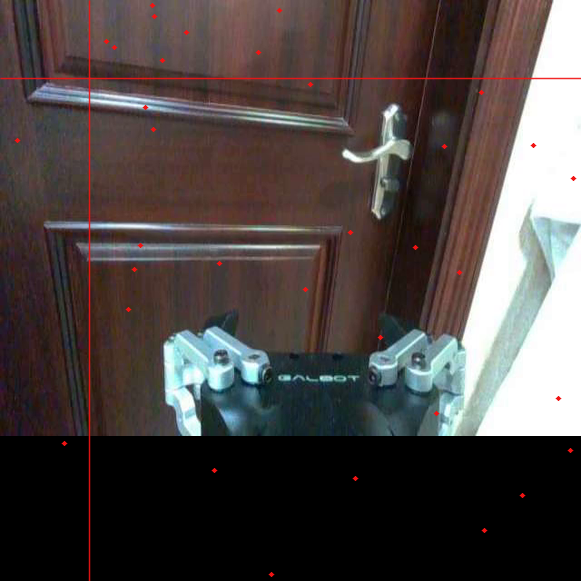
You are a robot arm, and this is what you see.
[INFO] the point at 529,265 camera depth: 19.3in.
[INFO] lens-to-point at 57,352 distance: 17.8in.
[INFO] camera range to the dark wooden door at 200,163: 16.9in.
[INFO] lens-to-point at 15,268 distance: 16.0in.
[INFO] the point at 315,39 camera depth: 16.5in.
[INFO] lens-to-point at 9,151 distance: 14.6in.
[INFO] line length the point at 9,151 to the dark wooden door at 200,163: 9.0in.
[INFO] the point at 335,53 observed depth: 17.0in.
